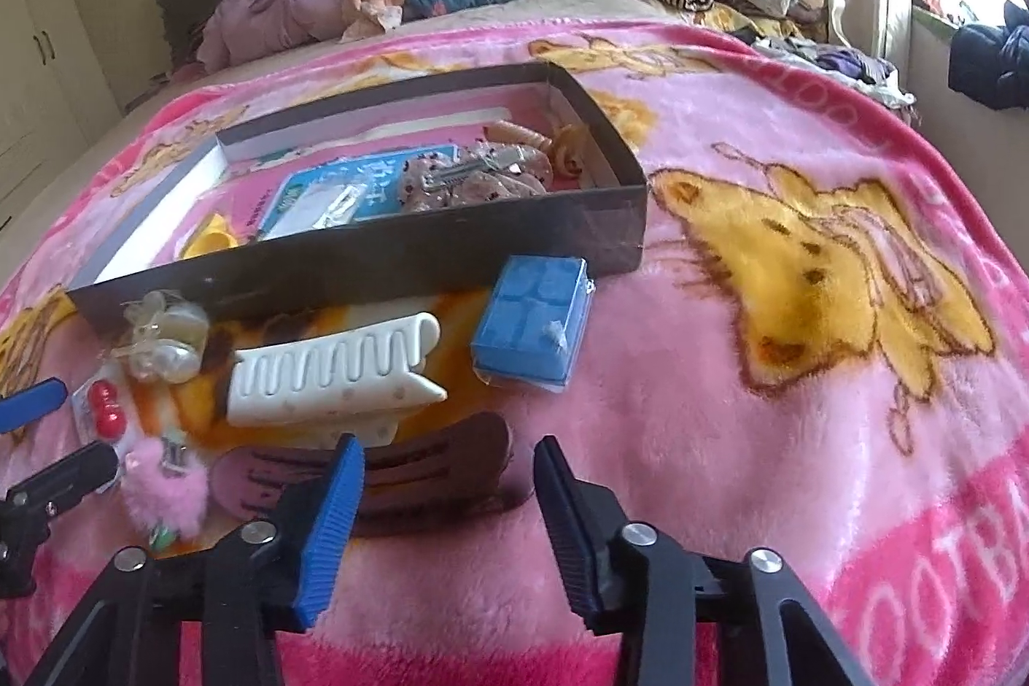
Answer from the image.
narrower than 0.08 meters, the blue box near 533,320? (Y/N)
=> Y
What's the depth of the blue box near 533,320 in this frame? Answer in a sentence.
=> The camera is separated from the blue box near 533,320 by 0.138 meters.
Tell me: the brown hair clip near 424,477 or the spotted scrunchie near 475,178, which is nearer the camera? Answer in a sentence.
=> Between the brown hair clip near 424,477 and the spotted scrunchie near 475,178, the lens is nearest to the brown hair clip.
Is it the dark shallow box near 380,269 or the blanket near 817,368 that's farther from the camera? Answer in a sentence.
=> Of the two, the dark shallow box near 380,269 and the blanket near 817,368, the farther is the dark shallow box.
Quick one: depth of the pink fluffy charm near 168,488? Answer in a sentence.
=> The z-distance from the camera to the pink fluffy charm near 168,488 is 0.121 meters.
